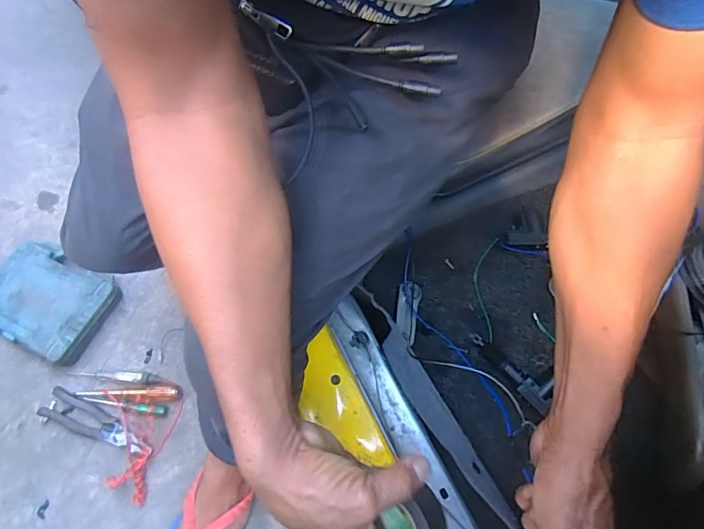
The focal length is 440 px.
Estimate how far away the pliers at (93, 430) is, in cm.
79.2
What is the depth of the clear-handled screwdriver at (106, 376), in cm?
82.5
